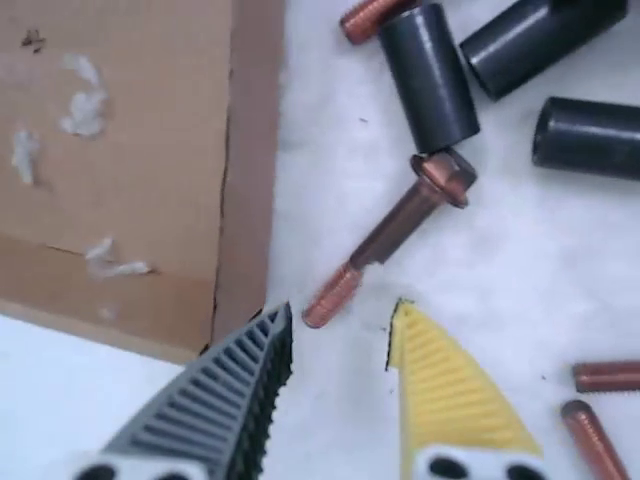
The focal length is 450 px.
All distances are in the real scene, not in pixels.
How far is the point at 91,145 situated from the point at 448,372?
0.162 m

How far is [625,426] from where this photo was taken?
0.153m

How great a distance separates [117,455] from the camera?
76mm

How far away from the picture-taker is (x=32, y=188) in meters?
0.200

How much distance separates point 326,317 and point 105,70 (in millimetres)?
125

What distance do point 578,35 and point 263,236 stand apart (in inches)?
4.34

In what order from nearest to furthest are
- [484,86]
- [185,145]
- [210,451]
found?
1. [210,451]
2. [484,86]
3. [185,145]

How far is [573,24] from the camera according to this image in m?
0.109

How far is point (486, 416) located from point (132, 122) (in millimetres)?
157

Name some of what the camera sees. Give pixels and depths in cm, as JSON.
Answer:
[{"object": "copper bolt", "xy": [395, 229], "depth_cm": 14.4}]

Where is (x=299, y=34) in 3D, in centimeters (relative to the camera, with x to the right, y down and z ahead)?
(-0.7, -6.7, 14.6)

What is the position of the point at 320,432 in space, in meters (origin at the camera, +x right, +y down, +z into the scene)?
(0.000, 0.082, 0.195)

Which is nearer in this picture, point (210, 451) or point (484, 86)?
point (210, 451)

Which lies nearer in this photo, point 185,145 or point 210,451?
point 210,451

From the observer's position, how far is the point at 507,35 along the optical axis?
113mm

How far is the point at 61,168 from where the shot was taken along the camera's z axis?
0.192m

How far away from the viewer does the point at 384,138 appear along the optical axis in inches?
5.85

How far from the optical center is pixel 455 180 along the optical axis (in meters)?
0.129
